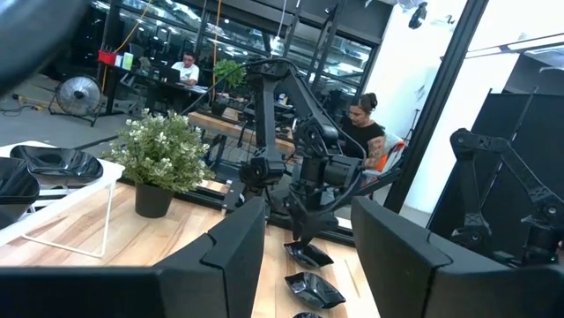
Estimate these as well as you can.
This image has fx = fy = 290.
viewer distance to the point at (x=549, y=60) (inches): 125
viewer distance to the point at (x=175, y=115) (inches): 23
viewer distance to the point at (x=233, y=21) (inches): 143
viewer distance to the point at (x=463, y=107) (inches): 132
viewer distance to the point at (x=368, y=267) (inches): 4
viewer distance to the point at (x=135, y=232) (inches): 21
camera range to the point at (x=159, y=200) (inches): 23
line length the point at (x=175, y=115) to the point at (x=463, y=107) (inches): 145
